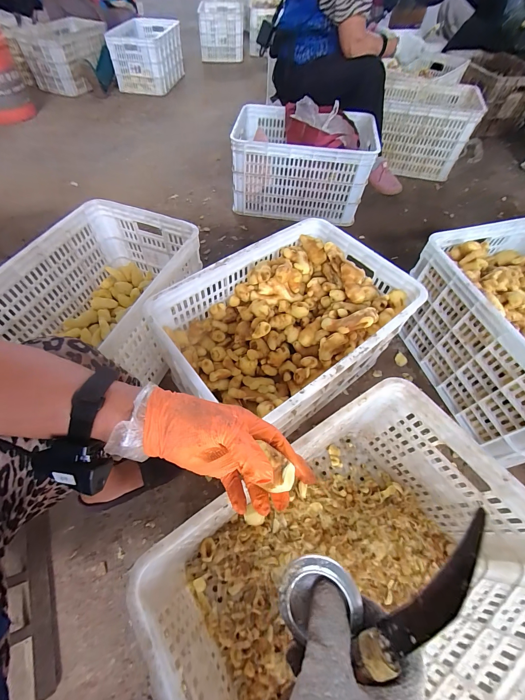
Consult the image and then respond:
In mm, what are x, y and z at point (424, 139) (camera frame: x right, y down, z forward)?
(751, -991, 1396)

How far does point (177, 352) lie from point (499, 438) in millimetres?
746

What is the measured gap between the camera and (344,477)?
697 mm

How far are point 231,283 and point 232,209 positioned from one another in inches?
27.19

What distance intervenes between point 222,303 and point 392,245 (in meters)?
0.853

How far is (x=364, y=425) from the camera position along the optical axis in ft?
2.270

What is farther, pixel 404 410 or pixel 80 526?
pixel 80 526

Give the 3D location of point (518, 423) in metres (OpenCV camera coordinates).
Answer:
(0.542, 0.155, 0.663)

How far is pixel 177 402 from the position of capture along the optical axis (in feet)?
0.949

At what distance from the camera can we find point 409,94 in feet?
5.070

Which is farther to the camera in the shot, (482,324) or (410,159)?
(410,159)

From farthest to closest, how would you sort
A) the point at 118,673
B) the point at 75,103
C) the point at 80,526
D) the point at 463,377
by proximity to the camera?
1. the point at 75,103
2. the point at 463,377
3. the point at 80,526
4. the point at 118,673

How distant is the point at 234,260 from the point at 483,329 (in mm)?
585

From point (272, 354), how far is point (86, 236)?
0.637m

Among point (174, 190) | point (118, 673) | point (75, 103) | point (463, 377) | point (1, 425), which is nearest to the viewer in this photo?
point (1, 425)

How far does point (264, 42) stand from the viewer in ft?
4.501

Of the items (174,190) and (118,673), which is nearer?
(118,673)

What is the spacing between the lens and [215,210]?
1.286m

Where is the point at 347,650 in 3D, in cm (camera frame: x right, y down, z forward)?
(5.6, 20.5, 20.8)

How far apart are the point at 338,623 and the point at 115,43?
2847 millimetres

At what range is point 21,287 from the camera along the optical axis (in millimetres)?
668

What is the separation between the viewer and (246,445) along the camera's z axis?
0.892ft

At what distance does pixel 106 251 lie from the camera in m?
0.876
